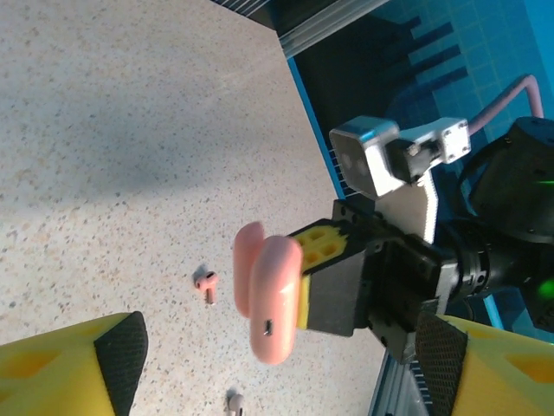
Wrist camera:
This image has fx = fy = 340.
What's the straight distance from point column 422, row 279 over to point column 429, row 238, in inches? 1.1 inches
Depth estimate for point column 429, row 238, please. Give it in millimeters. 198 millimeters
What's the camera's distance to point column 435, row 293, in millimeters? 177 millimeters
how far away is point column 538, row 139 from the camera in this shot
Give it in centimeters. 18.7 centimeters
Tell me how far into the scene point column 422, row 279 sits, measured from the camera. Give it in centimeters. 18.4 centimeters
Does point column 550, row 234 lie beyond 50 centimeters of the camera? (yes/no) No
